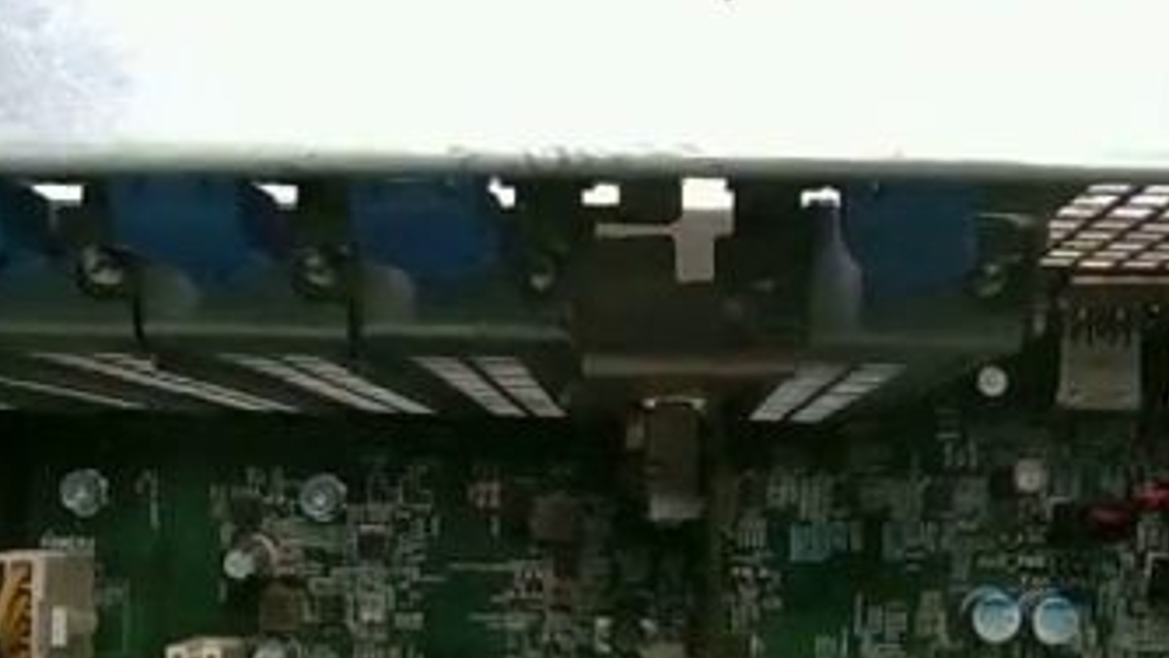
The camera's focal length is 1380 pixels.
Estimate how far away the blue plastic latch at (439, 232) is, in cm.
11.6
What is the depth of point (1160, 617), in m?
0.234
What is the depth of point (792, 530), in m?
0.235
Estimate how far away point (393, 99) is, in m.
0.085
